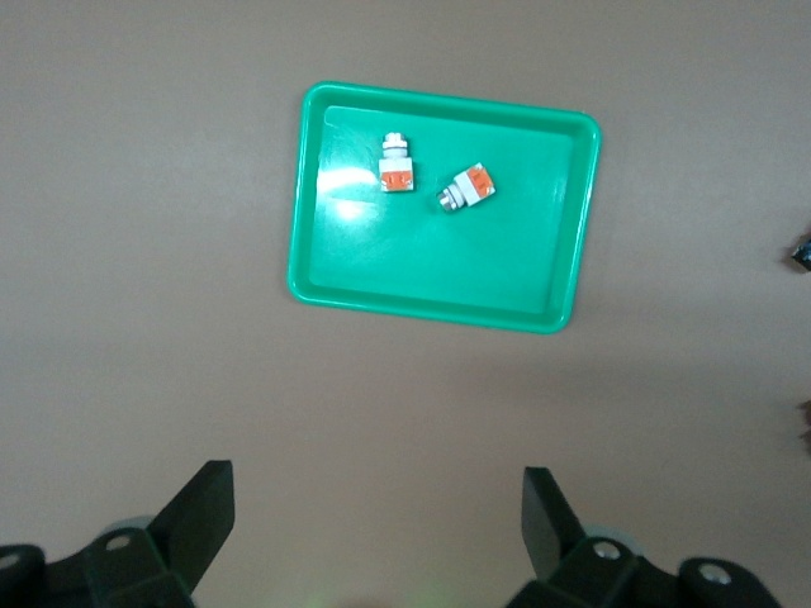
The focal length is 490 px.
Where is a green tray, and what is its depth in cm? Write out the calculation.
Pixel: (494, 262)
Endpoints: (296, 190), (585, 226)
Size in pixels = sqrt((585 - 296)^2 + (226 - 190)^2) = 291 px
True size ≈ 33.4 cm
Depth = focal length * true size / size in pixels = 490 * 33.4 / 291 = 56.2 cm
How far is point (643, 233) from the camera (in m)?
0.586
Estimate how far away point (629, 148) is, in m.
0.571
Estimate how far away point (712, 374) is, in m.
0.613
